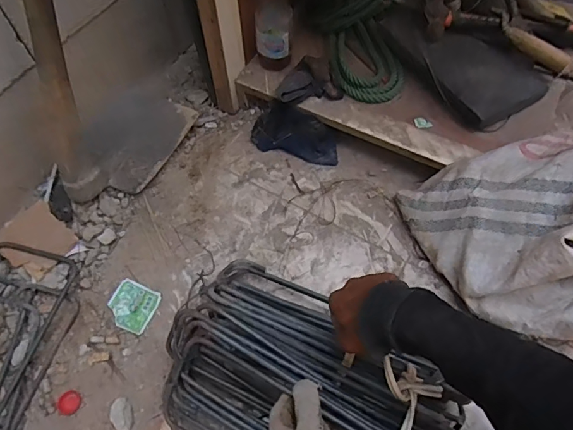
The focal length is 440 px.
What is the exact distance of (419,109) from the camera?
798 mm

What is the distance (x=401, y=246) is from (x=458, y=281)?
11.1 cm

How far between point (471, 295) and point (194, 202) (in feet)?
1.584

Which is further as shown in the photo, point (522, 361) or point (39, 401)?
point (39, 401)

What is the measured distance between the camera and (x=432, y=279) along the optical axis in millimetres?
727

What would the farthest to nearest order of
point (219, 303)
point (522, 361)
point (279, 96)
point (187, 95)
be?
point (187, 95)
point (279, 96)
point (219, 303)
point (522, 361)

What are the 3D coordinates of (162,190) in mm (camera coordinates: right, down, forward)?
(-225, -44, 805)

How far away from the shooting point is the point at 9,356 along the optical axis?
0.661 meters

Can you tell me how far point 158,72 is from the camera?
93.5 cm

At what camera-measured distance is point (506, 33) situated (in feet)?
2.662

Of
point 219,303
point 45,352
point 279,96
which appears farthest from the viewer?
point 279,96

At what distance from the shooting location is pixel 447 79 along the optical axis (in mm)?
779

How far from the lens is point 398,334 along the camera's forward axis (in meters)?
0.404

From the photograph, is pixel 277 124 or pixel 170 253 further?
pixel 277 124

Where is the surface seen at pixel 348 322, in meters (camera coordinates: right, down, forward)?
(0.063, 0.110, 0.452)

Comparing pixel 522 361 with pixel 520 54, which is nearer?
pixel 522 361

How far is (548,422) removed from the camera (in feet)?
1.037

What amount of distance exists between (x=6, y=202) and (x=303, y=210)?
0.513 meters

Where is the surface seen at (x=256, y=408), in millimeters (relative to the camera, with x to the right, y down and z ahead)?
(-40, 254, 580)

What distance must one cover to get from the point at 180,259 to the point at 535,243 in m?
0.541

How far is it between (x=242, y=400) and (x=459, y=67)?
0.663 metres

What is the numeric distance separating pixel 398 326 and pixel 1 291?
632 millimetres

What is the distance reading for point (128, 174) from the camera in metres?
0.798
